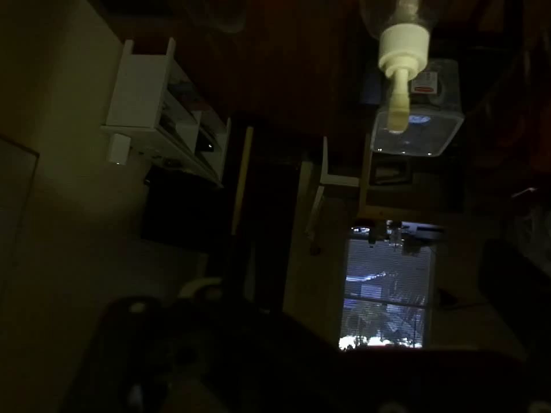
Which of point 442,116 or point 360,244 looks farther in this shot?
point 360,244

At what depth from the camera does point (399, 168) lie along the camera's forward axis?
12.663 feet

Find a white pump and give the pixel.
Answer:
(404, 54)

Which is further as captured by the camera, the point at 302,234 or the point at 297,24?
the point at 302,234

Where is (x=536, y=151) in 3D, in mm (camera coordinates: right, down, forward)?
(1217, -258, 1933)

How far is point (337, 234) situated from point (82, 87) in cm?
258.2

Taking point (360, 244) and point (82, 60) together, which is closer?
point (82, 60)

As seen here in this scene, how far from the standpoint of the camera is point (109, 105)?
2.55m

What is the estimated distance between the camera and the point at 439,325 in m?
3.83

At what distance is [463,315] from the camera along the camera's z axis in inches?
149.68

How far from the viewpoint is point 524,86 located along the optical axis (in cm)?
220.3

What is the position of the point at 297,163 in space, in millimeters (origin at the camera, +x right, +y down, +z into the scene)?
(211, -408, 3959)

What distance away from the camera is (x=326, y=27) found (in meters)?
2.08

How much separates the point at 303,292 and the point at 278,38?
2.46m

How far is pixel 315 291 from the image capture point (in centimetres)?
399.0

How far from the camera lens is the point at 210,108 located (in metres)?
3.17

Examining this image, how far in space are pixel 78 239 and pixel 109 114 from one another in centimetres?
75.9

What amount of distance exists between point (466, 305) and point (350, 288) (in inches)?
41.27
